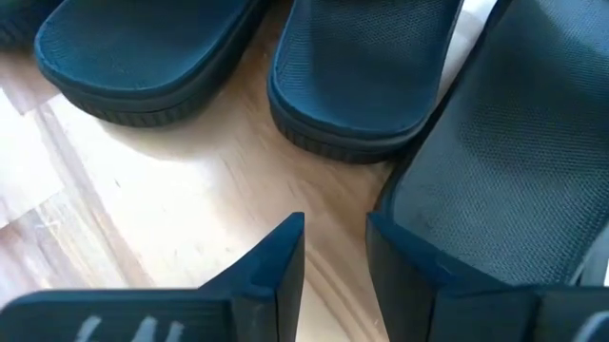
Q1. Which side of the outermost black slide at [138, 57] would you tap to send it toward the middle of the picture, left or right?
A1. left

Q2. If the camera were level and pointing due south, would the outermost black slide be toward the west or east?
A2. east

